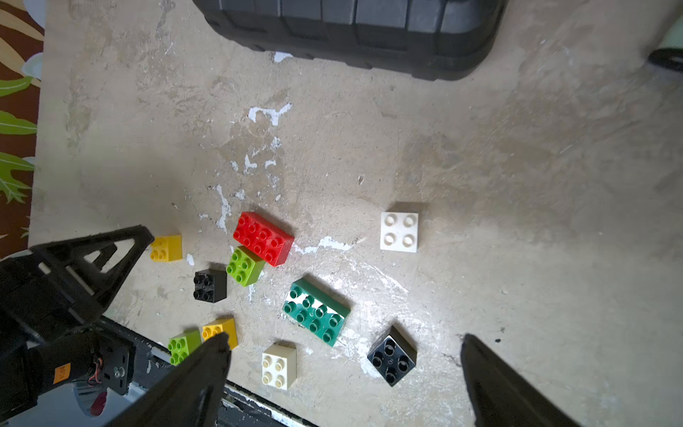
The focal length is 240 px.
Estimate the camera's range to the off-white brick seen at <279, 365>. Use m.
0.253

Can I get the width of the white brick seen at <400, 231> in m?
0.032

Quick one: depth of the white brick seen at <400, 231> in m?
0.211

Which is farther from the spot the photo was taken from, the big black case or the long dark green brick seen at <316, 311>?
long dark green brick

